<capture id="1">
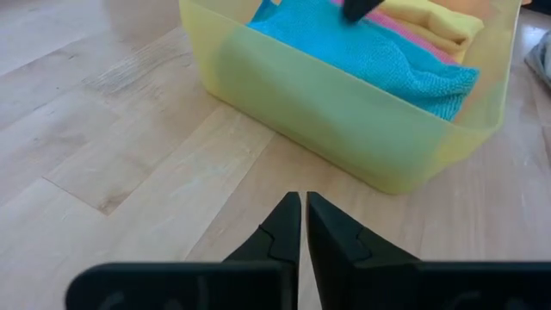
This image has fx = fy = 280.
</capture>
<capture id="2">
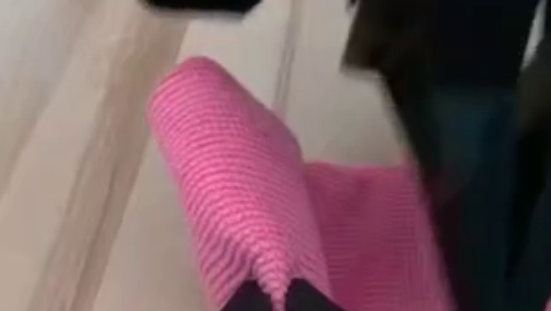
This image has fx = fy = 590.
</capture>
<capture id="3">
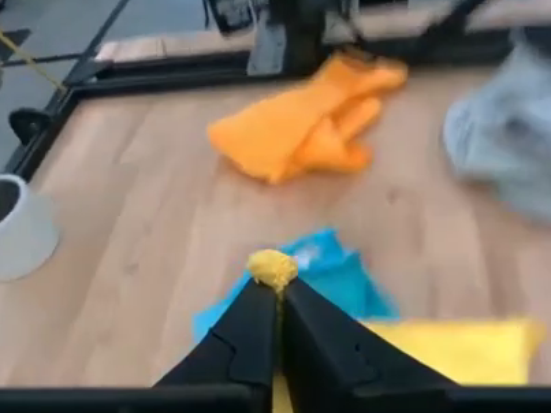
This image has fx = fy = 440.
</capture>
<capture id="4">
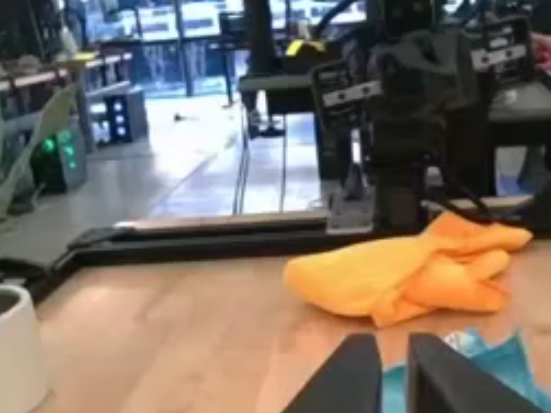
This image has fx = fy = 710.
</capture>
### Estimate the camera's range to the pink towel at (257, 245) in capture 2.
roughly 4.3 in

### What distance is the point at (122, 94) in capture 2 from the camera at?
roughly 8.9 in

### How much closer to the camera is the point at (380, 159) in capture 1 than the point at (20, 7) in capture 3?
134.2 in

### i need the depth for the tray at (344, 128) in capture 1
roughly 5.9 in

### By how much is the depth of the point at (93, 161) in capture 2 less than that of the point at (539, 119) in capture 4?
36.8 in

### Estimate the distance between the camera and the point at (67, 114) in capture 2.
roughly 8.7 in

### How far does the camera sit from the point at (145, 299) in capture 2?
roughly 6.7 in

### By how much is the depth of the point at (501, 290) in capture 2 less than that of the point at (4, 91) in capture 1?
2.6 in

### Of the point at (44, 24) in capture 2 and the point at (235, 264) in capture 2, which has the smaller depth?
the point at (235, 264) in capture 2

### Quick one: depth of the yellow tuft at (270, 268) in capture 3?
roughly 4.1 in

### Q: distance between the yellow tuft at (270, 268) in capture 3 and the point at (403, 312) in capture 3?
roughly 12.3 in

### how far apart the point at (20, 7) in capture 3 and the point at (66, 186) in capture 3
roughly 153.1 in

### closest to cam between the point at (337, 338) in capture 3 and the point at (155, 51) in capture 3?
the point at (337, 338) in capture 3

